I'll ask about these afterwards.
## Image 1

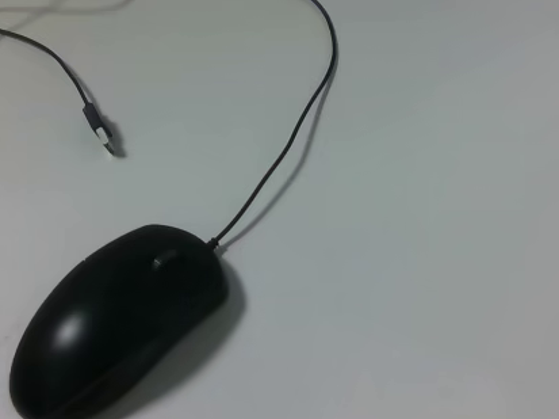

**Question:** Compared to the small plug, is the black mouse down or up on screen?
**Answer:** Down.

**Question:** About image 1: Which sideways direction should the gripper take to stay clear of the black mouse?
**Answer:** Right.

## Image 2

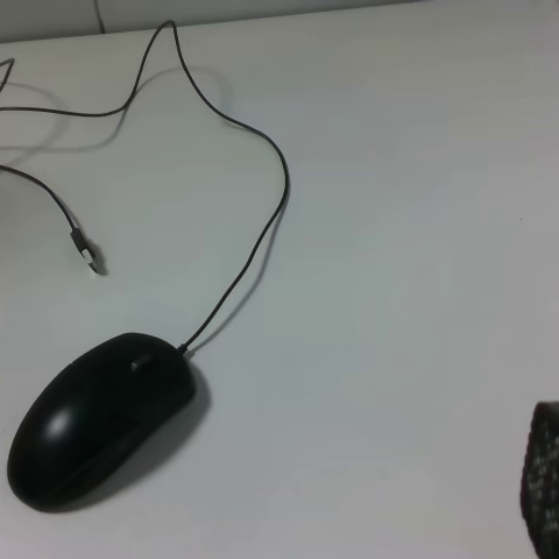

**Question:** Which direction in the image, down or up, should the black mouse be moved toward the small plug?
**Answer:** Up.

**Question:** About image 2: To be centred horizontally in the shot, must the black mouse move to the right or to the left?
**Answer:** Right.

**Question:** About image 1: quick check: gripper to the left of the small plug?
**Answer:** No.

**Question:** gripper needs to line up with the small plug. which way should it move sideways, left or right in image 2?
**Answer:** Left.

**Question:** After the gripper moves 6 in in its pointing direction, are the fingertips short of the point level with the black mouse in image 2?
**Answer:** Yes.

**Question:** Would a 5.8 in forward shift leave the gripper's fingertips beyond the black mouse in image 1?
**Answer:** No.

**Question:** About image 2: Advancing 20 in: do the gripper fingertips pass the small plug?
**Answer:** Yes.

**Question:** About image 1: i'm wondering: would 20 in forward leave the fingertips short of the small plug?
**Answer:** No.

